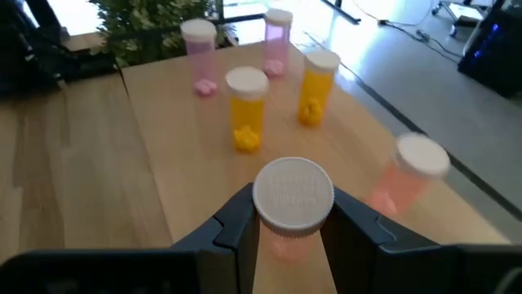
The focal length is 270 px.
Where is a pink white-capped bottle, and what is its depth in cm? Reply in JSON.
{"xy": [278, 17], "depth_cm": 23.7}
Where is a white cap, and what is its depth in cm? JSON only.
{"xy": [292, 193], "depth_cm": 8.5}
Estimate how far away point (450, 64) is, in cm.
231.4
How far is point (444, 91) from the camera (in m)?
2.04
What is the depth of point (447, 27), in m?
2.83
